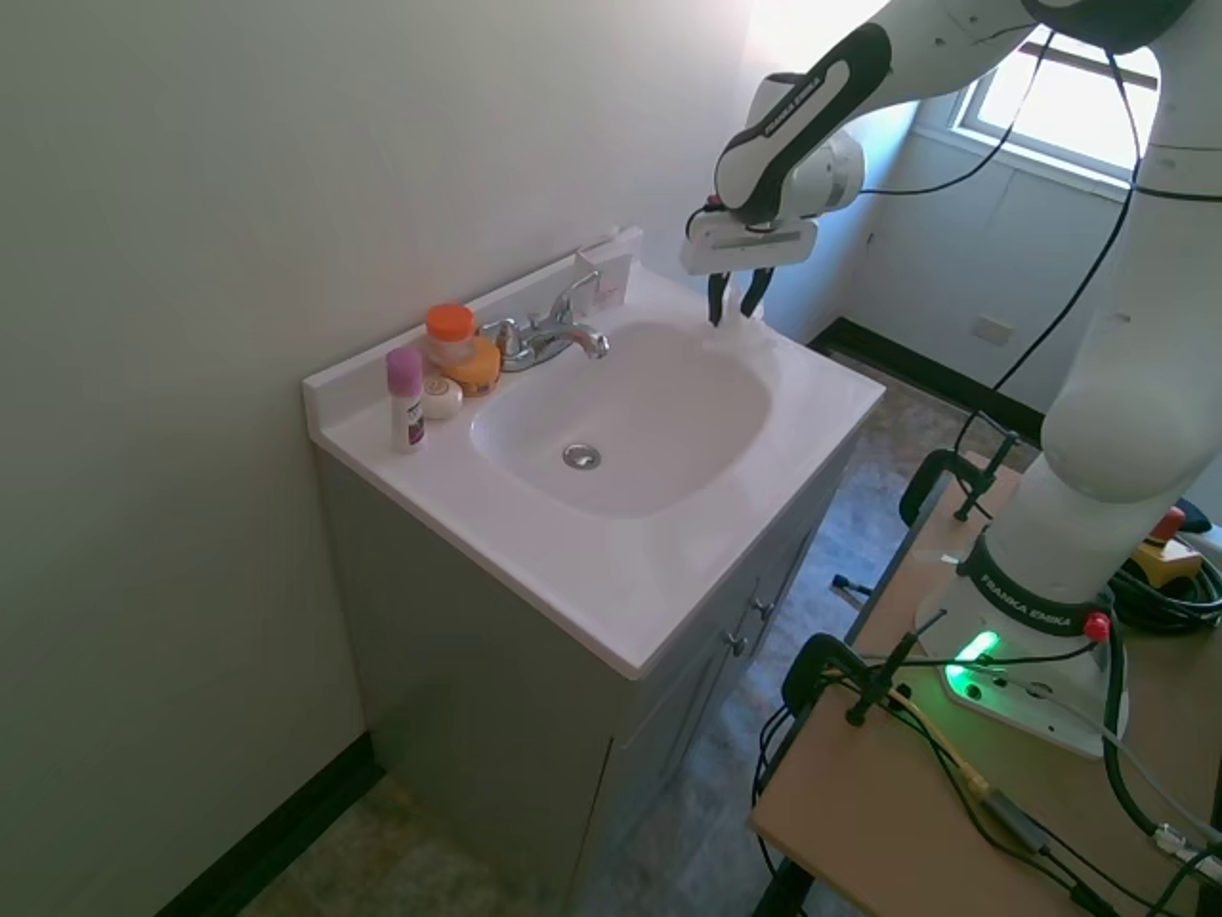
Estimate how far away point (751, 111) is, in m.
0.910
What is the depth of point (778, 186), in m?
0.812
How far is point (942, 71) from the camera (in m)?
0.670
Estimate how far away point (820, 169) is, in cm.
83.8
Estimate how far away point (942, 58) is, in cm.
66.0
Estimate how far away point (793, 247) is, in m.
1.056
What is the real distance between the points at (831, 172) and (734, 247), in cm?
19.4
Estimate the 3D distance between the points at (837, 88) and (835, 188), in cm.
15.9
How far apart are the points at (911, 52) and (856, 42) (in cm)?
5.0
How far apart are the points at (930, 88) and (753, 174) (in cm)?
18.8
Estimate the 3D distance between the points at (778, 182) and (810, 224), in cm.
24.0
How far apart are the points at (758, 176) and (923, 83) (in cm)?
18.0
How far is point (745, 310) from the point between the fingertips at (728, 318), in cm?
2.8
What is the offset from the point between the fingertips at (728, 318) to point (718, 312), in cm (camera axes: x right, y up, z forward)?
-1.9, 0.2, -3.2
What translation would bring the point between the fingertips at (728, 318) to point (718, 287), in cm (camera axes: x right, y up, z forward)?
-2.4, 3.1, -6.7
